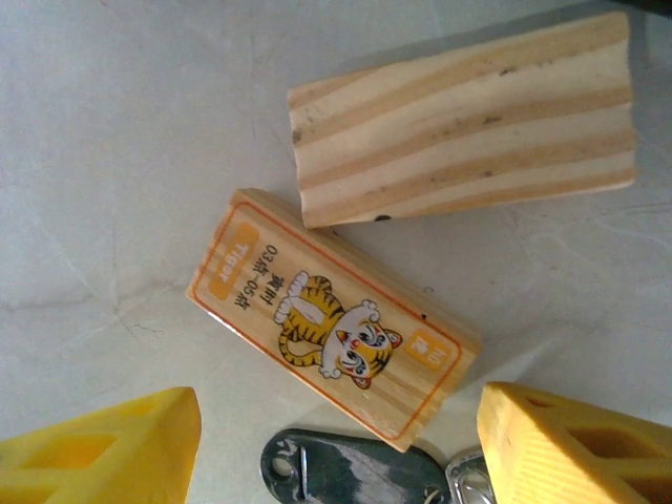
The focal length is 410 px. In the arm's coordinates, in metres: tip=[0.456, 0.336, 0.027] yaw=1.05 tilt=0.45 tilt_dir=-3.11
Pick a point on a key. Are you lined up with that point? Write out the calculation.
Key: at (347, 475)
Where the gripper would land: (337, 409)
Offset right in the image ≈ 0.000 m
Offset up in the image ≈ -0.021 m
Image right, in the arm's axes = (cos(yaw), sin(yaw)) = (cos(1.05), sin(1.05)) = (0.498, 0.867)
Image up, in the arm's axes = (-sin(yaw), cos(yaw)) = (-0.867, 0.498)
Move = offset right * image right + offset up * image up = 0.000 * (0.498, 0.867) + (-0.021) * (-0.867, 0.498) = (0.018, -0.010) m
New position = tip + move = (0.456, 0.336) + (0.018, -0.010) = (0.474, 0.326) m
Distance to move = sqrt(0.018^2 + (-0.010)^2) = 0.021 m
Lined up (within 0.02 m)? 0.021 >= 0.02, so no
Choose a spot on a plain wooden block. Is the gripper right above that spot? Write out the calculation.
Plain wooden block: at (461, 122)
Where the gripper would land: (337, 409)
Offset right in the image ≈ 0.026 m
Offset up in the image ≈ 0.060 m
Image right, in the arm's axes = (cos(yaw), sin(yaw)) = (cos(1.05), sin(1.05)) = (0.498, 0.867)
Image up, in the arm's axes = (-sin(yaw), cos(yaw)) = (-0.867, 0.498)
Move = offset right * image right + offset up * image up = 0.026 * (0.498, 0.867) + 0.060 * (-0.867, 0.498) = (-0.039, 0.052) m
New position = tip + move = (0.456, 0.336) + (-0.039, 0.052) = (0.417, 0.388) m
Distance to move = sqrt((-0.039)^2 + 0.052^2) = 0.065 m
Lined up (within 0.02 m)? 0.065 >= 0.02, so no
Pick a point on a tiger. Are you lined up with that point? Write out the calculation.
Tiger: at (331, 326)
Where the gripper would land: (337, 409)
Offset right in the image ≈ 0.001 m
Offset up in the image ≈ 0.021 m
Image right, in the arm's axes = (cos(yaw), sin(yaw)) = (cos(1.05), sin(1.05)) = (0.498, 0.867)
Image up, in the arm's axes = (-sin(yaw), cos(yaw)) = (-0.867, 0.498)
Move = offset right * image right + offset up * image up = 0.001 * (0.498, 0.867) + 0.021 * (-0.867, 0.498) = (-0.018, 0.011) m
New position = tip + move = (0.456, 0.336) + (-0.018, 0.011) = (0.438, 0.347) m
Distance to move = sqrt((-0.018)^2 + 0.011^2) = 0.021 m
Lined up (within 0.02 m)? 0.021 >= 0.02, so no
